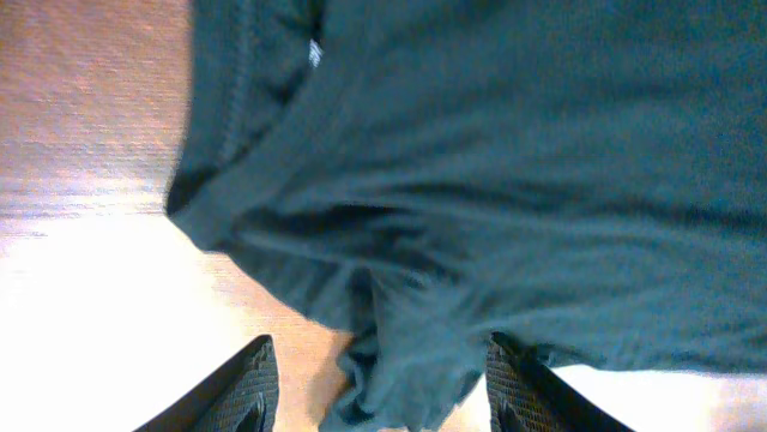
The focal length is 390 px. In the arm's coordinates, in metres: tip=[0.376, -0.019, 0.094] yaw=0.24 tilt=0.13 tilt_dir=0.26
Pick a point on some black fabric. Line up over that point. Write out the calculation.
Black fabric: at (464, 185)
Where the gripper would land: (355, 191)
Offset right in the picture ~ 0.055 m
Offset up in the picture ~ 0.000 m
Picture right, in the arm's axes = (cos(yaw), sin(yaw)) = (cos(0.24), sin(0.24)) = (0.971, 0.238)
Picture up, in the arm's axes = (-sin(yaw), cos(yaw)) = (-0.238, 0.971)
Move = offset right * picture right + offset up * picture up = 0.055 * (0.971, 0.238) + 0.000 * (-0.238, 0.971) = (0.053, 0.013) m
Target = tip + move = (0.376, -0.019) + (0.053, 0.013) = (0.429, -0.006) m
Distance to move = sqrt(0.053**2 + 0.013**2) = 0.055 m
Lined up to begin with (within 0.02 m)? 0.055 >= 0.02, so no
